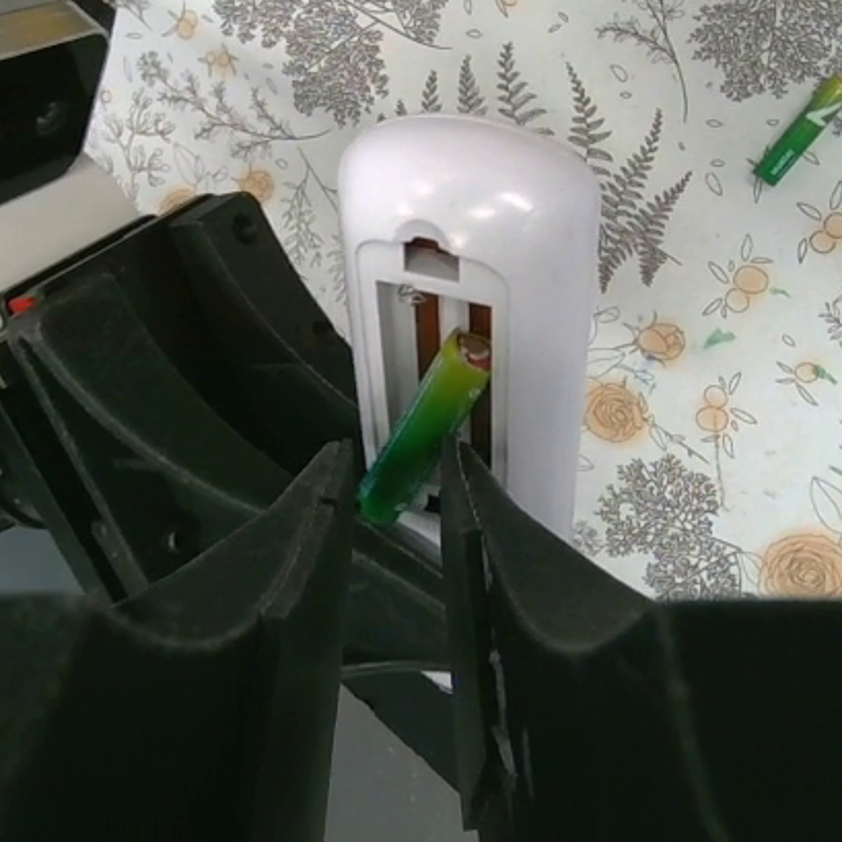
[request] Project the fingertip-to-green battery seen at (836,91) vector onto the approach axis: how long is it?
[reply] 17.9 centimetres
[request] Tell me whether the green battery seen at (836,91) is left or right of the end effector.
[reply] Right
